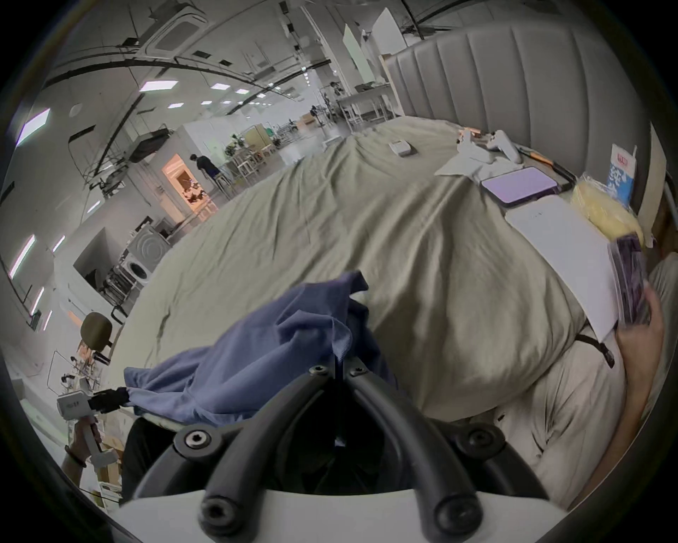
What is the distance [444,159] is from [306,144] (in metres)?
4.930

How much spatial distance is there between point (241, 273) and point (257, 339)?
0.274 meters

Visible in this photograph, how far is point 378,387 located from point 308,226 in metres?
0.363

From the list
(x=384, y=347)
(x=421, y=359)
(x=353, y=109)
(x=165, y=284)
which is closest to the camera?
(x=421, y=359)

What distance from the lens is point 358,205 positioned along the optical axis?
1.233 feet

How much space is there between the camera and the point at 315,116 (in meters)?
5.361

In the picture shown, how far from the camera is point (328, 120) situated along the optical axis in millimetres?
5495

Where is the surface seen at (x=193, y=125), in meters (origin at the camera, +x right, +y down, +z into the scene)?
(-4.900, -4.920, 4.332)

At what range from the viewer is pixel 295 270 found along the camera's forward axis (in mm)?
322

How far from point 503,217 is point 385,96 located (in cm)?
417.2

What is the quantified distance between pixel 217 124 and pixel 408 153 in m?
7.641

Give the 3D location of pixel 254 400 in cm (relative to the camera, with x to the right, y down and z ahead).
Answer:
(-6.4, 9.7, 12.3)

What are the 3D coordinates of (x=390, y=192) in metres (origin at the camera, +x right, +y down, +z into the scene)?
(0.101, -0.155, 0.365)

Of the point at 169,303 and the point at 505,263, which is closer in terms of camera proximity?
the point at 505,263

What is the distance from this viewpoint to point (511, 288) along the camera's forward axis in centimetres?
16.0

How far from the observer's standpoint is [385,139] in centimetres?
61.8

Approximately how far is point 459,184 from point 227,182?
6.702 metres

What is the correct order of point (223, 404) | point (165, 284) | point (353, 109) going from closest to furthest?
point (223, 404) → point (165, 284) → point (353, 109)

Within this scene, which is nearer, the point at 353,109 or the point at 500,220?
the point at 500,220

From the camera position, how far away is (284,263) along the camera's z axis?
0.349 meters

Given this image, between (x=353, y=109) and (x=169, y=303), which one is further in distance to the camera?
(x=353, y=109)

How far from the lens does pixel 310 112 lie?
5.245 metres

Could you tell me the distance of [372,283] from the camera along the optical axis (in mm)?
243
